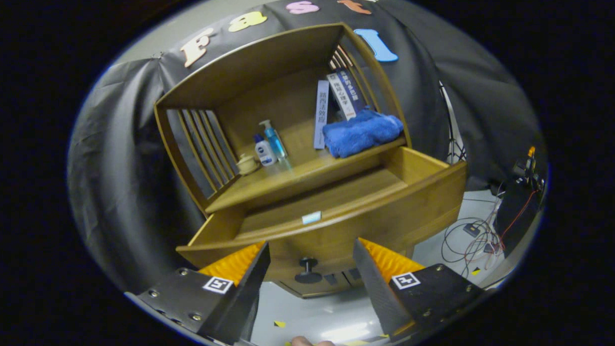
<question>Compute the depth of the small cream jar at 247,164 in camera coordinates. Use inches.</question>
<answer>24.0 in</answer>
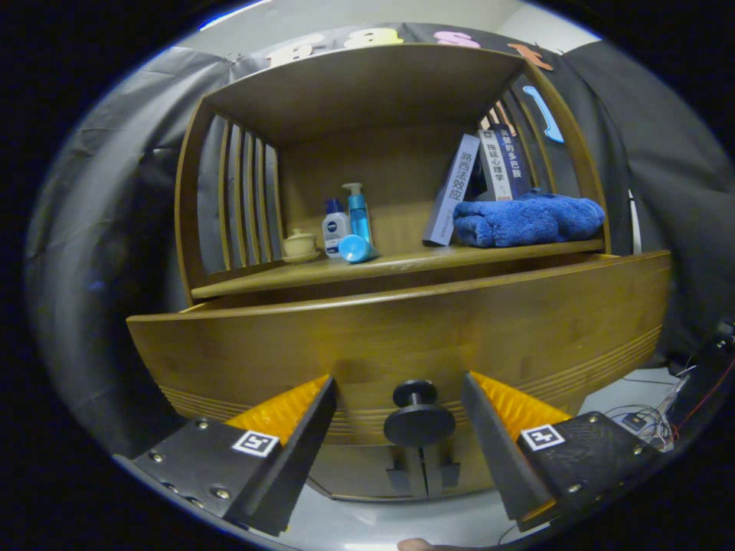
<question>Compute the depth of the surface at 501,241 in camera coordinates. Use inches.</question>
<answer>8.8 in</answer>
